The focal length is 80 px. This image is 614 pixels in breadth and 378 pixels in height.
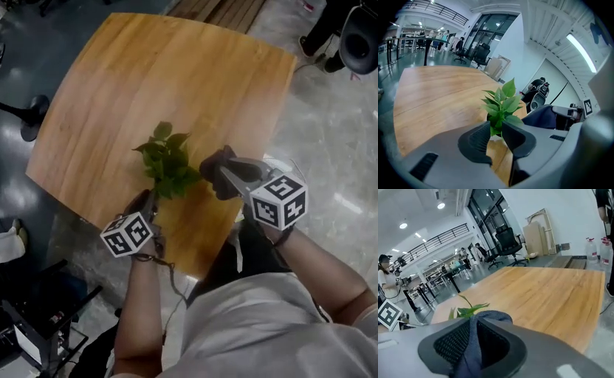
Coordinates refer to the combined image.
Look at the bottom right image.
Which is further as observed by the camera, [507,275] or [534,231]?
[534,231]

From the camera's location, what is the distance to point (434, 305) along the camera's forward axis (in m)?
2.392

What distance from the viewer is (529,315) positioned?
0.355 metres

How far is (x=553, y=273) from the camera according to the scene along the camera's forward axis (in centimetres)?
54.0

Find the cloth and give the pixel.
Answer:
[470,350]

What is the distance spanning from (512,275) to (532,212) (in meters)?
2.600

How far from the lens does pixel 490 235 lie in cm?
490.7

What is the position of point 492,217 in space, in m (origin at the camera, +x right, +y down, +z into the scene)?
(-0.024, -3.625, 3.908)

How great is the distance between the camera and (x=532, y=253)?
2.456m

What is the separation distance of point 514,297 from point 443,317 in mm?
573

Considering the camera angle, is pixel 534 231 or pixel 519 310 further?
pixel 534 231

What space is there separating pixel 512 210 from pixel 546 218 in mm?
1332

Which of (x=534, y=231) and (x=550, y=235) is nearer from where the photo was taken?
(x=550, y=235)

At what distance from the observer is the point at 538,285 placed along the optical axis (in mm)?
514

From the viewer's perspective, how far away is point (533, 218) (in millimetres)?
2097

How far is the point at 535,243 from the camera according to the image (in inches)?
94.31

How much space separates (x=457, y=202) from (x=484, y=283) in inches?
257.77

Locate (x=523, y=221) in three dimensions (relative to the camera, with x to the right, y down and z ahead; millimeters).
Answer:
(1030, -2073, 2482)
